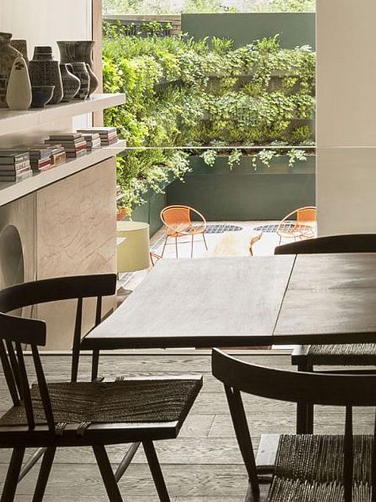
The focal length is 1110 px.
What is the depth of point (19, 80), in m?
6.164
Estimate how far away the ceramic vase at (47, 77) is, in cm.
652.3
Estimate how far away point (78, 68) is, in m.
7.332
